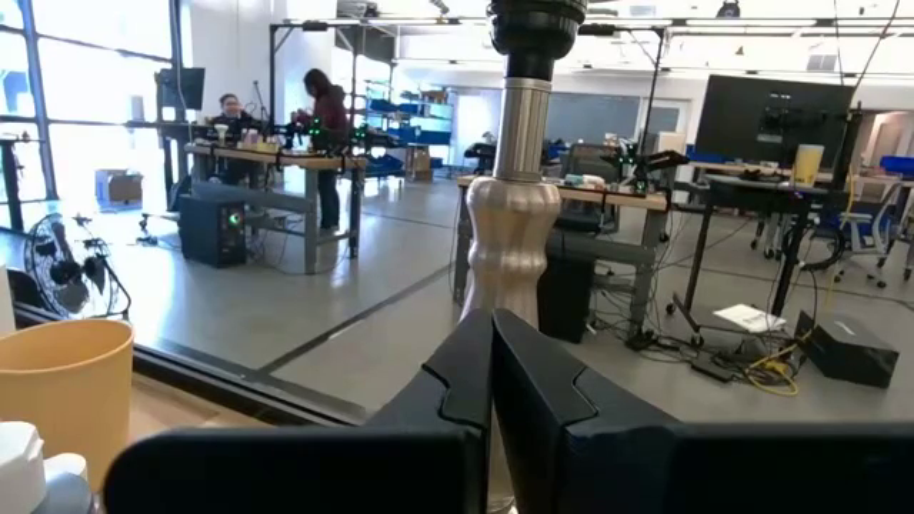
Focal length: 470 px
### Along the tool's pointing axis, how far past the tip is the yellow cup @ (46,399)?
about 14.4 cm

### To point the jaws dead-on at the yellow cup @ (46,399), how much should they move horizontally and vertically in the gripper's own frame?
27.0 cm to the left, 13.4 cm down

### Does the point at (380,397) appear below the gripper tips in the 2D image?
yes

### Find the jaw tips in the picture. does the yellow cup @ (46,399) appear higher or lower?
lower

